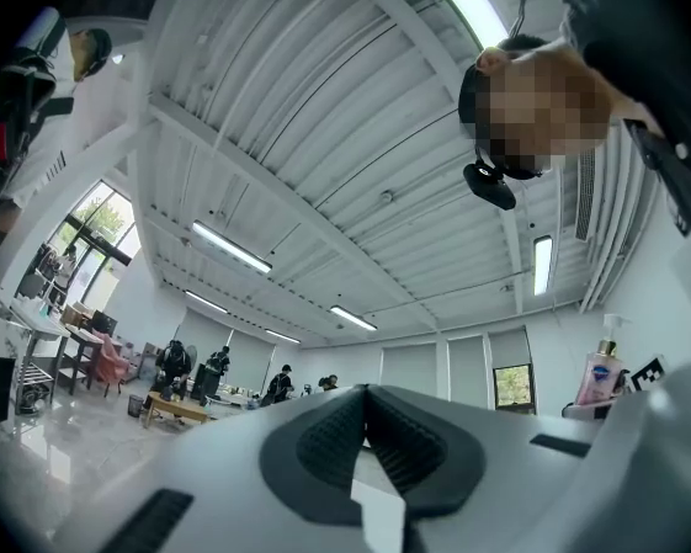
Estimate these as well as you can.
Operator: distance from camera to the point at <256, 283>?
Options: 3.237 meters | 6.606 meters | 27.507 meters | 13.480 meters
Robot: 3.237 meters
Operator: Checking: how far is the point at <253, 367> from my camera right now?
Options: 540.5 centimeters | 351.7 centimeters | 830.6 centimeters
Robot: 540.5 centimeters
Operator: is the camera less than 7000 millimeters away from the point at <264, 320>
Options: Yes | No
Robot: Yes
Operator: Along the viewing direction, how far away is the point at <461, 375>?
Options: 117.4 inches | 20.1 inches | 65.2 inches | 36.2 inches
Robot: 117.4 inches
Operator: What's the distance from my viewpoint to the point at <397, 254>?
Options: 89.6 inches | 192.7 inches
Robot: 89.6 inches
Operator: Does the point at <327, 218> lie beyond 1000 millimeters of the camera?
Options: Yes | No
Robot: Yes
